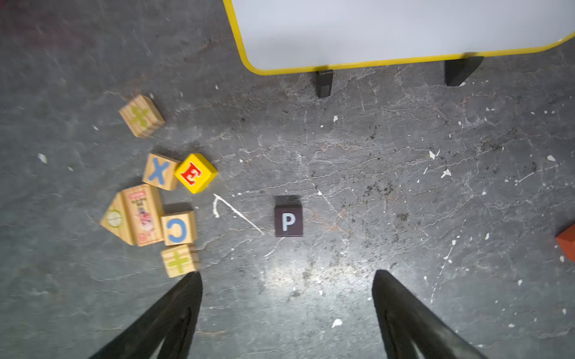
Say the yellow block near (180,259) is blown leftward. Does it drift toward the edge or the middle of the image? the edge
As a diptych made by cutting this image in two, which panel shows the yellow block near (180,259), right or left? left
